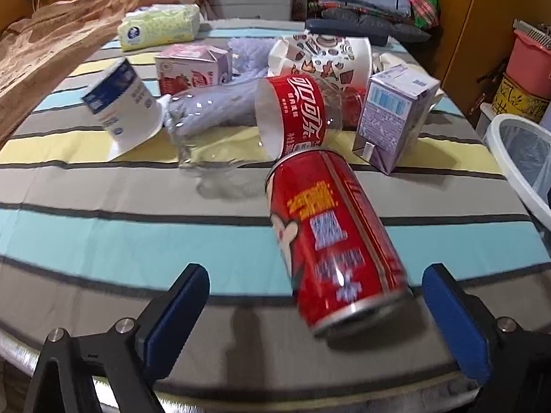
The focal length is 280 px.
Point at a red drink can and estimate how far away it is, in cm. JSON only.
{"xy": [346, 272], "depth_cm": 9.8}
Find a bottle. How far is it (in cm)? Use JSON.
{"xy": [255, 120], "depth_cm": 21.0}
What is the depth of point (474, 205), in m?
0.199
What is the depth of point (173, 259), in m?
0.138
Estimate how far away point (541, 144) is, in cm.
33.4
